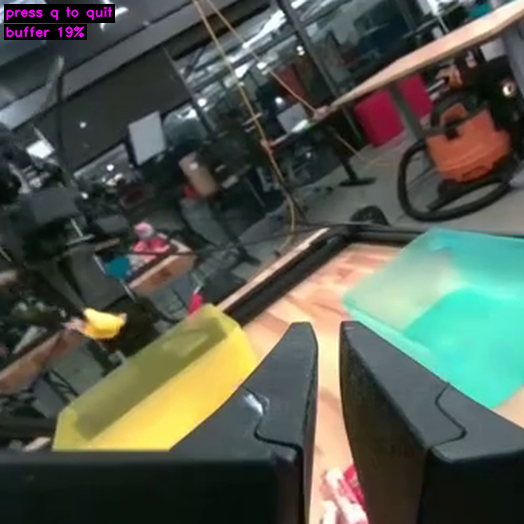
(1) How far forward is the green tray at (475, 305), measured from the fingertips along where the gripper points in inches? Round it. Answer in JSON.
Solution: {"answer_in": 13}
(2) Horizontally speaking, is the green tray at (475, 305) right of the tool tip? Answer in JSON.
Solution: {"answer": true}
